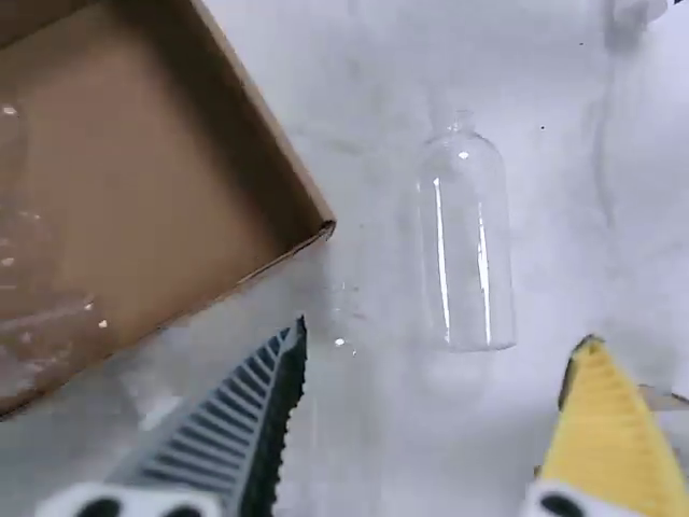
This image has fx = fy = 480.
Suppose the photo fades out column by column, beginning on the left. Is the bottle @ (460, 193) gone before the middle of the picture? no
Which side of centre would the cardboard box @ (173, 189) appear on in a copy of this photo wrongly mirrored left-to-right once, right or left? right
